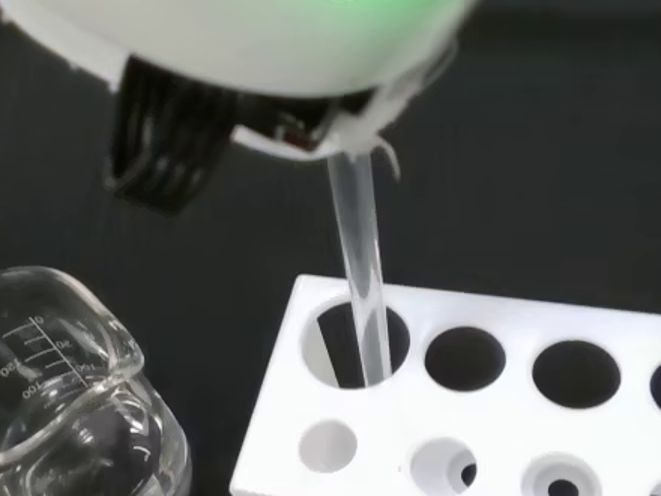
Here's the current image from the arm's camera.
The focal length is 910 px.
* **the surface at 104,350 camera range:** 12 inches
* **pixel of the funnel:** not in this picture
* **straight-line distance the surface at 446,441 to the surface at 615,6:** 11 inches
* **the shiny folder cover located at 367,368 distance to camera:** no shiny folder cover in this image
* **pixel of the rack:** 513,492
